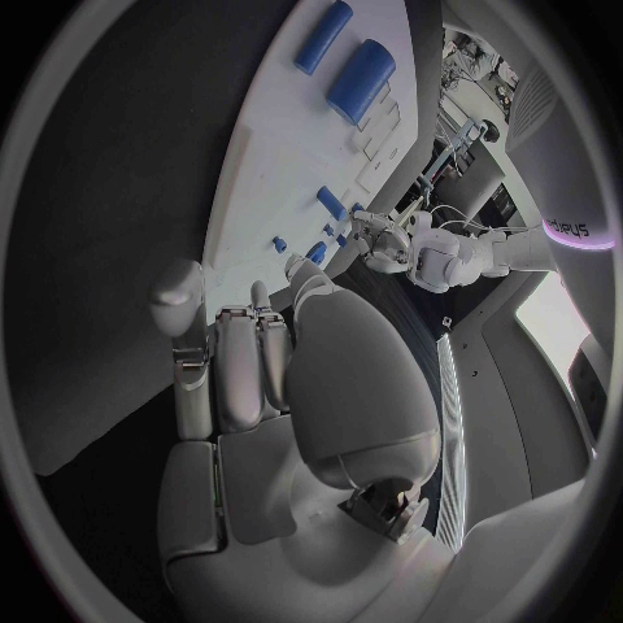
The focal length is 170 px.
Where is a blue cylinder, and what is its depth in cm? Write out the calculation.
Pixel: (334, 207)
Opposite edges: (320, 189), (343, 217)
Apparent span = √((343 - 320)² + (217 - 189)²) = 36 px
True span ≈ 3.9 cm
Depth = focal length · true span / apparent span = 170 · 3.9 / 36 = 18.4 cm
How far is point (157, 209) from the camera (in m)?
0.087
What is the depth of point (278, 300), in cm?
41.0
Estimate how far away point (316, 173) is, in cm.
15.9
